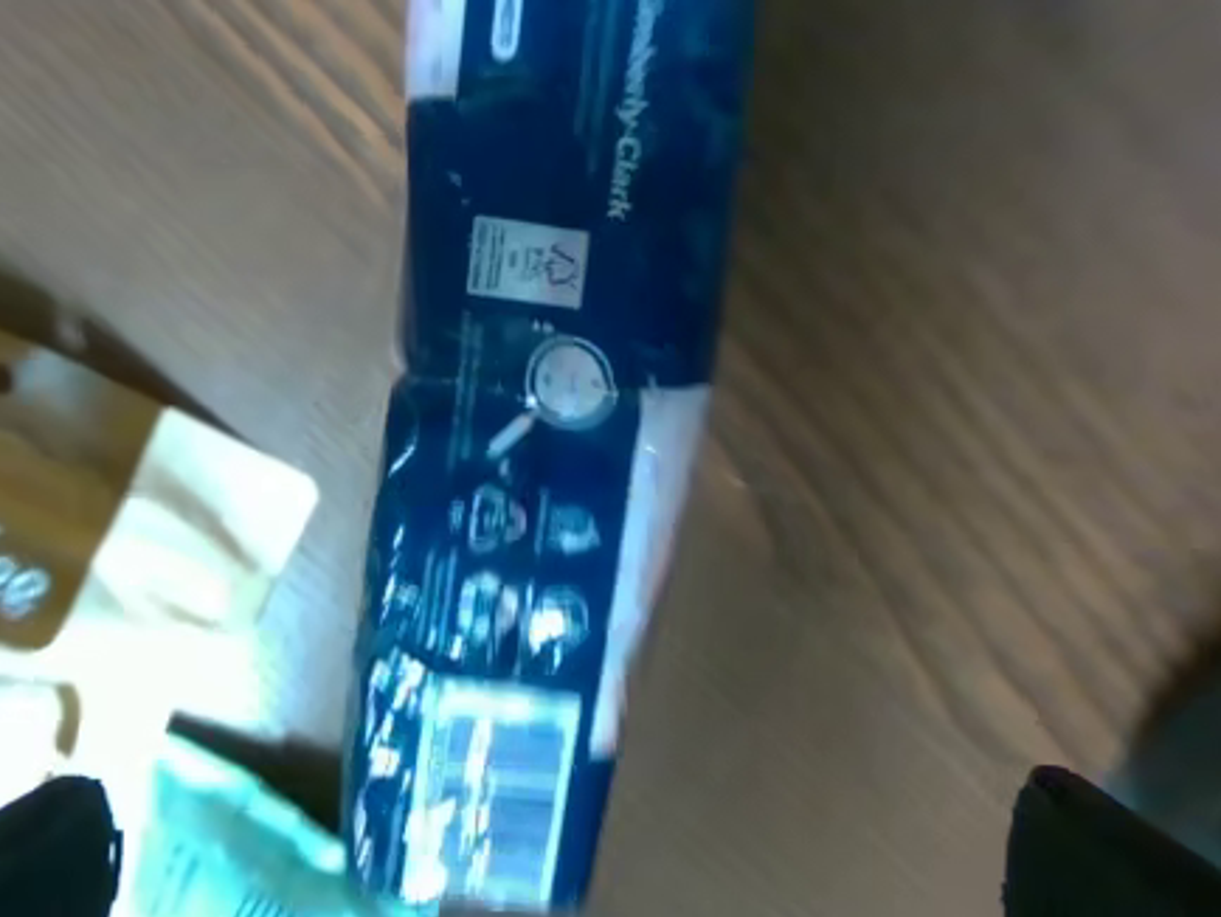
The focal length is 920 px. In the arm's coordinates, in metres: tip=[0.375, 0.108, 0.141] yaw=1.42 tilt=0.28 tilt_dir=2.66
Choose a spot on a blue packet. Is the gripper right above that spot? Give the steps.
Blue packet: at (541, 507)
Going straight down, the gripper lands at: (443, 601)
Gap right in the image ≈ 0.018 m
Gap up in the image ≈ 0.019 m
Image right, in the arm's axes = (cos(yaw), sin(yaw)) = (cos(1.42), sin(1.42)) = (0.150, 0.989)
Image up, in the arm's axes = (-sin(yaw), cos(yaw)) = (-0.989, 0.150)
Move = gap right * image right + gap up * image up = 0.018 * (0.150, 0.989) + 0.019 * (-0.989, 0.150) = (-0.016, 0.021) m
New position = tip + move = (0.375, 0.108) + (-0.016, 0.021) = (0.359, 0.129) m
Length of the move = sqrt((-0.016)^2 + 0.021^2) = 0.026 m
Lined up (within 0.02 m)? 0.026 >= 0.02, so no
